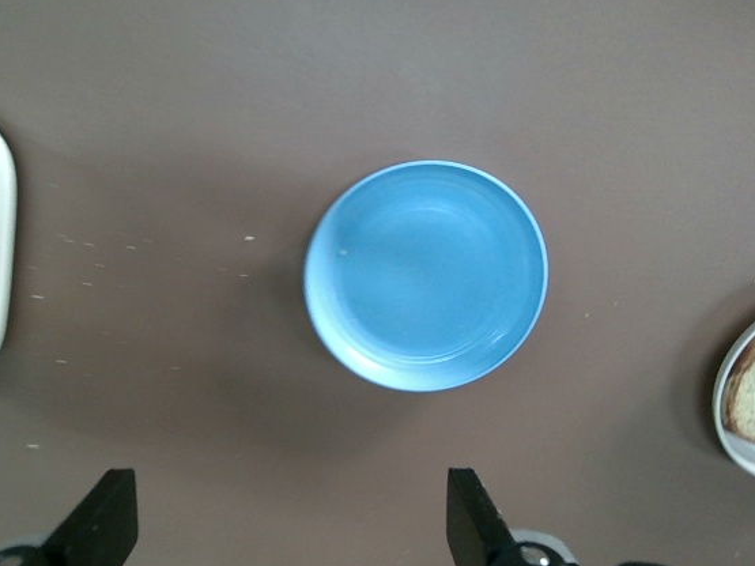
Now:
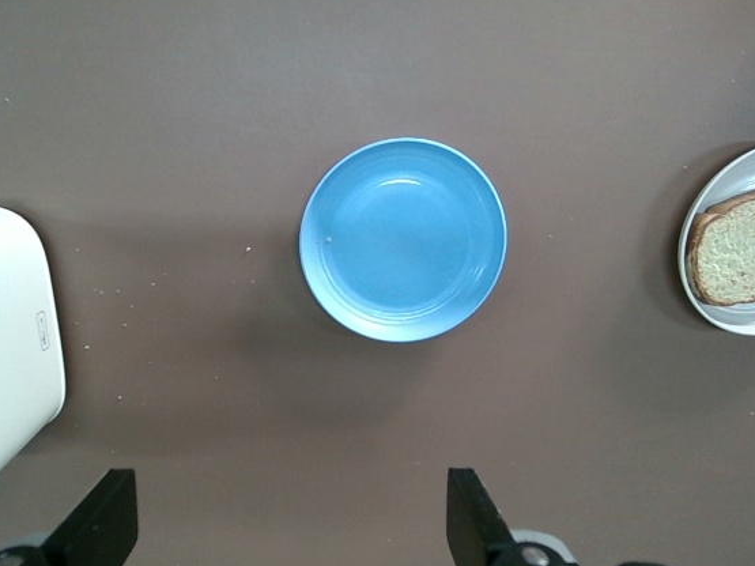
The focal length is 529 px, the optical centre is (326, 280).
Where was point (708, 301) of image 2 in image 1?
[734, 431]
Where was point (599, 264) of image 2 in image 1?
[628, 360]
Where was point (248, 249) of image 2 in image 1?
[249, 238]
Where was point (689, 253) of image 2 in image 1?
[731, 376]
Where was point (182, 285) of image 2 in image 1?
[164, 257]
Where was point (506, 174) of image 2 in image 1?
[560, 235]
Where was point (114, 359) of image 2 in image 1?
[65, 319]
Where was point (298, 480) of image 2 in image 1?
[235, 500]
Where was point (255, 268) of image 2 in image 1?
[250, 261]
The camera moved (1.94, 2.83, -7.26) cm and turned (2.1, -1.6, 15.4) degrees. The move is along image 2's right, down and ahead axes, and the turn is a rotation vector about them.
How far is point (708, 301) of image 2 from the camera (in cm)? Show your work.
Match in image 1: (734, 431)
Lens distortion: small
Corrected for the turn = (734, 431) rotated by (-2.1, 1.6, -15.4) degrees = (790, 336)
Disparity in x = 790 - 708 = 82 px
Pixels from centre = 790 - 326 = 464 px
Depth = (focal length · move right - pixels from centre · move ahead) / disparity = (529 · 1.94 - 464 · (-7.26)) / 82 = (1026.26 - (-3368.64)) / 82 = 4394.9 / 82 = 53.6 cm
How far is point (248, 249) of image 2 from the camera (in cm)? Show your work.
Match in image 1: (249, 238)
Lens distortion: small
Corrected for the turn = (249, 238) rotated by (-2.1, 1.6, -15.4) degrees = (258, 277)
Disparity in y = 277 - 249 = 28 px
Pixels from centre = 277 - 280 = -3 px
Depth = (focal length · move down - pixels from centre · move ahead) / disparity = (529 · 2.83 - (-3) · (-7.26)) / 28 = (1497.07 - 21.78) / 28 = 1475.29 / 28 = 52.7 cm
